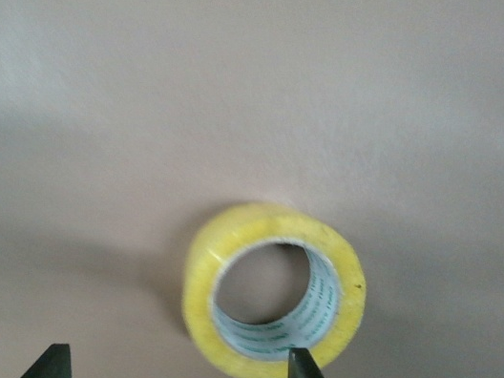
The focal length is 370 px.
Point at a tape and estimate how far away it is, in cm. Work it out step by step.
Pixel: (250, 352)
Edge pixels: (185, 282), (362, 306)
Size in the image = √((362 - 185)² + (306 - 282)²) = 179 px
Real size ≈ 10.9 cm
Distance from the camera = focal length · real size / size in the image = 370 · 10.9 / 179 = 22.5 cm
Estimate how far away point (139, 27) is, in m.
0.23
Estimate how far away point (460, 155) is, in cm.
25.3
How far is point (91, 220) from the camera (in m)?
0.25
